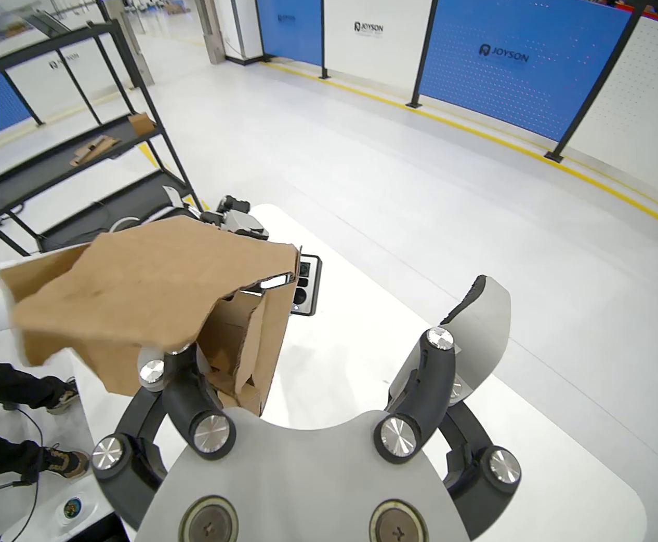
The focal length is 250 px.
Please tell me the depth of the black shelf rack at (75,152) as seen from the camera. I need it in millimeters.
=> 923 mm
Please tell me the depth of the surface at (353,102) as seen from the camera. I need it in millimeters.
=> 2558 mm
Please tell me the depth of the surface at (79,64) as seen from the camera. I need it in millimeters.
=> 2326 mm
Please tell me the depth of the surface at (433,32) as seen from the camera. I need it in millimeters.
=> 2056 mm
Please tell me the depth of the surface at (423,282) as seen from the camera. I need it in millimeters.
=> 1286 mm
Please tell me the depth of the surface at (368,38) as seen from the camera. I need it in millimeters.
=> 2436 mm
